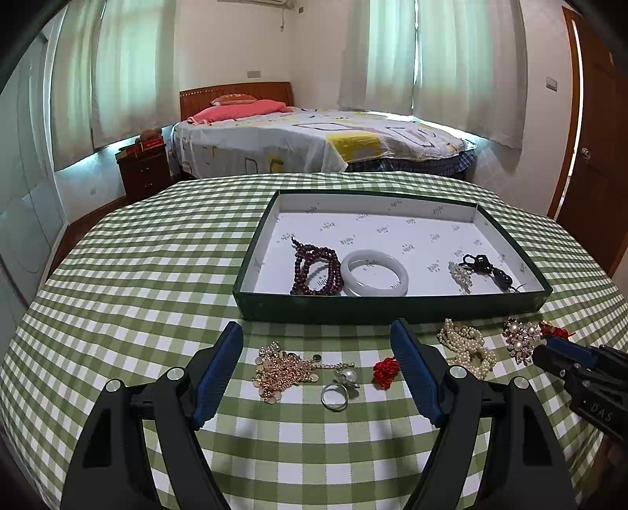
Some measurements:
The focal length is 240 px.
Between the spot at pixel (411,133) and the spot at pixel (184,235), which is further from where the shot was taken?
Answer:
That's the spot at pixel (411,133).
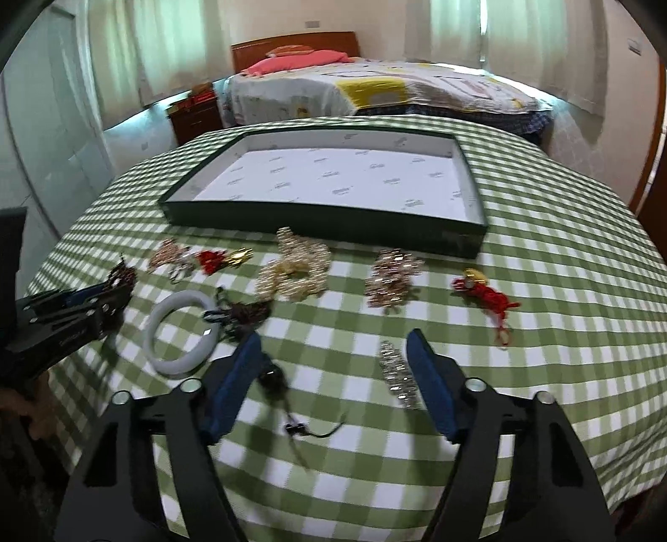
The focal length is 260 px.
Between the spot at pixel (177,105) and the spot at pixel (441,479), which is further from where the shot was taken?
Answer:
That's the spot at pixel (177,105).
